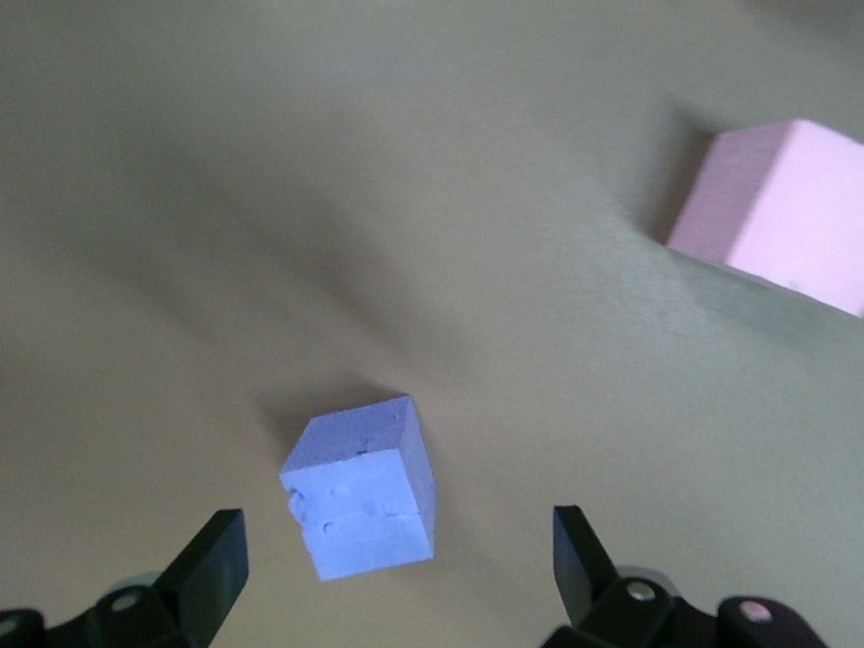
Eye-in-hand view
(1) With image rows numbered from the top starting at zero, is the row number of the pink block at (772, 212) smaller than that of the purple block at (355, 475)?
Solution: yes
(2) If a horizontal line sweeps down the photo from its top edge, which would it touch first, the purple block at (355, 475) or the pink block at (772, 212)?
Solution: the pink block
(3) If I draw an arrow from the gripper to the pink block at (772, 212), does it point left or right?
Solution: right
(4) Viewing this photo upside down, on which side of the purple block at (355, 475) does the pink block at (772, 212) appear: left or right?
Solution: left
